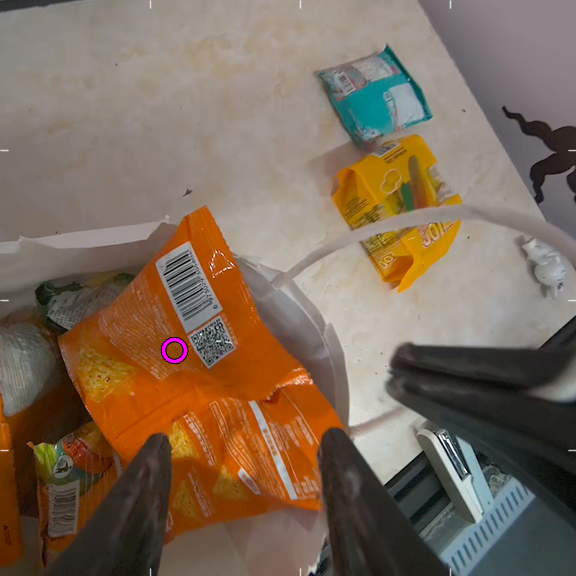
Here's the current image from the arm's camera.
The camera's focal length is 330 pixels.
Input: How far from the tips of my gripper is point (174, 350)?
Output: 6.3 centimeters
